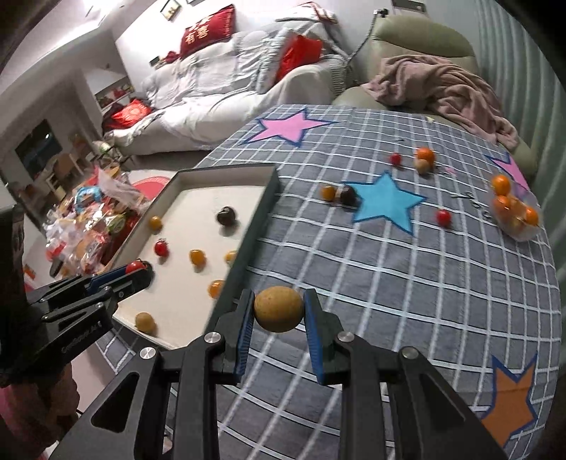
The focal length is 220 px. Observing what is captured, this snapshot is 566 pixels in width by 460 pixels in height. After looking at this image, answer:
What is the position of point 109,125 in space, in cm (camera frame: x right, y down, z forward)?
(-203.0, -139.9, 173.9)

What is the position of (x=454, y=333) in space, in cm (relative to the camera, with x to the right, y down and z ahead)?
(17.9, 9.3, 15.1)

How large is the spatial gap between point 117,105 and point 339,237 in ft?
9.550

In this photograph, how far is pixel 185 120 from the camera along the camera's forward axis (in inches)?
50.05

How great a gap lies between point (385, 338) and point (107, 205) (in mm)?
906

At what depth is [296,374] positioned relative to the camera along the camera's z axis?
0.172m

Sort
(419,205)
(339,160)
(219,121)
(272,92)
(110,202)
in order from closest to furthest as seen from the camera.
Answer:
(419,205)
(339,160)
(110,202)
(272,92)
(219,121)

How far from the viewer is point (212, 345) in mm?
70

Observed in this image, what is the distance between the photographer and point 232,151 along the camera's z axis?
0.453 m

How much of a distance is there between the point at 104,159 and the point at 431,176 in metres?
2.798

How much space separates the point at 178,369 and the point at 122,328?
260 millimetres

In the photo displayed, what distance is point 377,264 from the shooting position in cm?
22.2

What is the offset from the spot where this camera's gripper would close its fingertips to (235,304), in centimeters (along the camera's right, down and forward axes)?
(-4.7, 3.1, 9.5)

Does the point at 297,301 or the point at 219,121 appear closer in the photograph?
the point at 297,301

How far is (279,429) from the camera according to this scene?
0.460 ft

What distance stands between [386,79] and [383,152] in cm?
61.4

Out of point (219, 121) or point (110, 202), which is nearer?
point (110, 202)

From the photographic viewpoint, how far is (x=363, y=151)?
1.183 ft

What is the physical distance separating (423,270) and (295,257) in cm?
15.1

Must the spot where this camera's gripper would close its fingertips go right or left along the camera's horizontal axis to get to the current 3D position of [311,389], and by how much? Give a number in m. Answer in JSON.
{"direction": "right", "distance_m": 0.029}

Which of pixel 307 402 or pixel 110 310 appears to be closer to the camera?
pixel 110 310

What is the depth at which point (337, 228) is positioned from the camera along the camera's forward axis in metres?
0.263

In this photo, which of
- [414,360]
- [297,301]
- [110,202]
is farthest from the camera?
[110,202]

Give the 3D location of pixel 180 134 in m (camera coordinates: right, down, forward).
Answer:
(-0.729, -0.805, 1.366)

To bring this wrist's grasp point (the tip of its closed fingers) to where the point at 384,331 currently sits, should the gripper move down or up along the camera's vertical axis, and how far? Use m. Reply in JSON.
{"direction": "down", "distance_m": 0.048}

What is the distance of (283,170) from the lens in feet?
1.195

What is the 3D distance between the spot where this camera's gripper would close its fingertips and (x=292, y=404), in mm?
111
